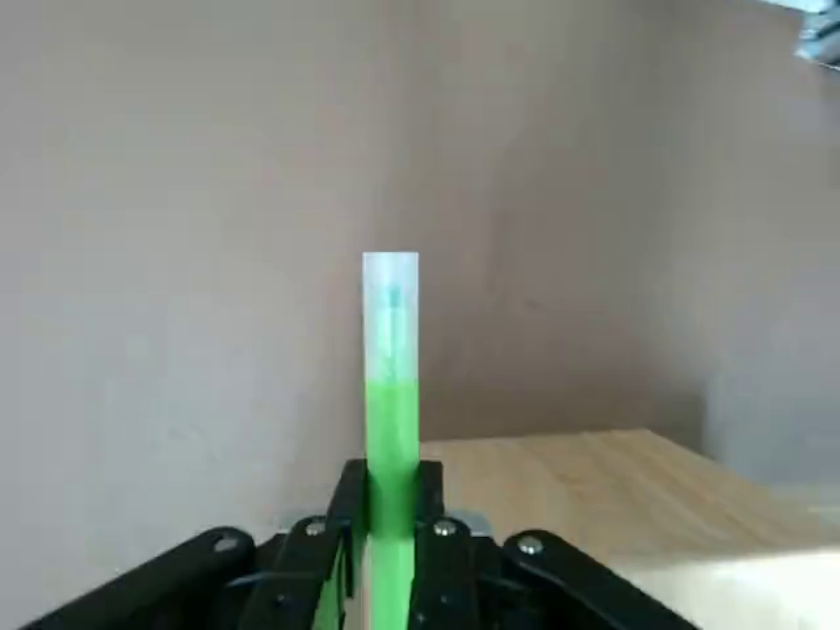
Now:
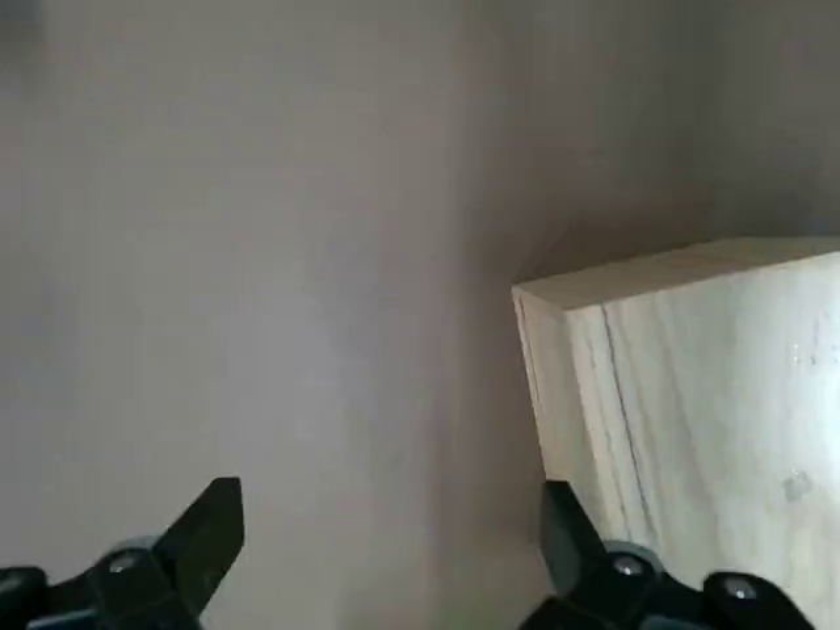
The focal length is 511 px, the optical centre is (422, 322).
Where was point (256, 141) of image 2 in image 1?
[17, 175]
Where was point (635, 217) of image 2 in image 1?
[524, 379]
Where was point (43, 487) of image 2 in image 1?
out of view
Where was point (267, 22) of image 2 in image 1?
[66, 19]
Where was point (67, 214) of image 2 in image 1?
out of view
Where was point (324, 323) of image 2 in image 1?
[70, 447]
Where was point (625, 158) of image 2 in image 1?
[522, 303]
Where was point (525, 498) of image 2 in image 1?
out of view
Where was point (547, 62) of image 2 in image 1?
[445, 163]
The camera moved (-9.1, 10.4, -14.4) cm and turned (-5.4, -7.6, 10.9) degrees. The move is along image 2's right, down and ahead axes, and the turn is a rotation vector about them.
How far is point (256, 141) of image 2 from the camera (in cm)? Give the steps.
Same point in image 1: (17, 175)
Lens distortion: small
With the camera's turn undone = (17, 175) rotated by (5.4, 7.6, -10.9) degrees = (87, 207)
Disparity in x = 87 - 256 = -169 px
Pixels from centre = 87 - 422 = -335 px
Depth = (focal length * move right - pixels from centre * move ahead) / disparity = (511 * (-9.1) - (-335) * (-14.4)) / (-169) = (-4650.1 - 4824) / (-169) = -9474.1 / (-169) = 56.1 cm
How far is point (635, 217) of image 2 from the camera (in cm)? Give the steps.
Same point in image 1: (524, 379)
Lens distortion: small
With the camera's turn undone = (524, 379) rotated by (5.4, 7.6, -10.9) degrees = (601, 305)
Disparity in y = 305 - 217 = 88 px
Pixels from centre = 305 - 322 = -17 px
Depth = (focal length * move down - pixels from centre * move ahead) / disparity = (511 * 10.4 - (-17) * (-14.4)) / 88 = (5314.4 - 244.8) / 88 = 5069.6 / 88 = 57.6 cm
